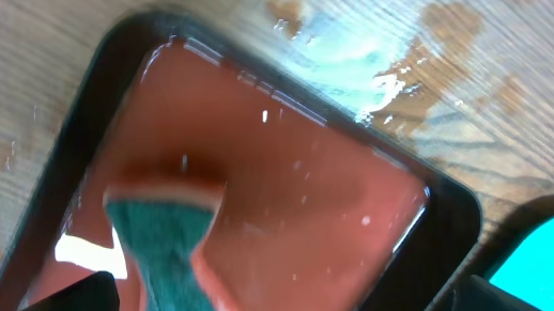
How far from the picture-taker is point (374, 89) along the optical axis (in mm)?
185

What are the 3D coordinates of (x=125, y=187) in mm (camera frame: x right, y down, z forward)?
(-77, 17, 179)

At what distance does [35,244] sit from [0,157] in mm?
46

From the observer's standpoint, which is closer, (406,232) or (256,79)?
(256,79)

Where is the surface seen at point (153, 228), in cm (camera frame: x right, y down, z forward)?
(-5.6, 3.3, 15.9)

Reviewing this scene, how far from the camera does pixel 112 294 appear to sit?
0.094m

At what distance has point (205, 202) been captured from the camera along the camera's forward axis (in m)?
0.161

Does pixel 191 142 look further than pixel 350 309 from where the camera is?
No

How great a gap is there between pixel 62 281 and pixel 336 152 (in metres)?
0.164

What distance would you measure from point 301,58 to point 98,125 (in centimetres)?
10.1

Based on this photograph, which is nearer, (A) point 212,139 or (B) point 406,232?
(A) point 212,139

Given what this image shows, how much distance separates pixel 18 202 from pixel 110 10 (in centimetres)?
10.7

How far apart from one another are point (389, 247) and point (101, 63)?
0.587ft

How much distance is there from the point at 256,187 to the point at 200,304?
0.216 ft

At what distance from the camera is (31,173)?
0.175 m

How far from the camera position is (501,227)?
0.219m

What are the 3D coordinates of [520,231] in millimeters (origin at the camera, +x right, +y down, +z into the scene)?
(161, 50, 221)

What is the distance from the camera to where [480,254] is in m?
0.223

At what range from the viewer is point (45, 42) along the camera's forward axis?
16.1 cm

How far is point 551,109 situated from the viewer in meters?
0.201

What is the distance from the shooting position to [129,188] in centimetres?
18.0
